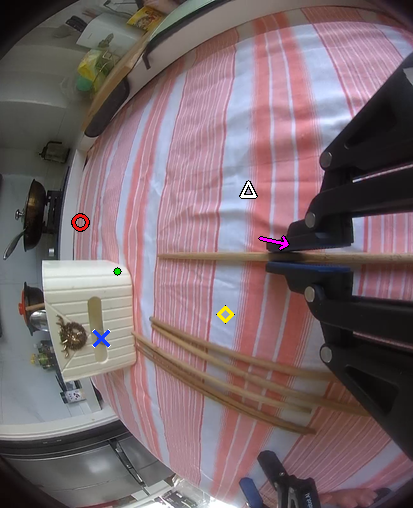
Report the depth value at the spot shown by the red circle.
46.7cm
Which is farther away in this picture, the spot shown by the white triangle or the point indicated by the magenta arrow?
the spot shown by the white triangle
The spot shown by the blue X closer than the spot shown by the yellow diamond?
no
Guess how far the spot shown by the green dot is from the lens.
23.7cm
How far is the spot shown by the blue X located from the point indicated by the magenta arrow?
24.9cm
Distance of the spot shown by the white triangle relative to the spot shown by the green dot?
20.0cm
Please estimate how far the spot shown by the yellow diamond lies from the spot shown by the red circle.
54.5cm
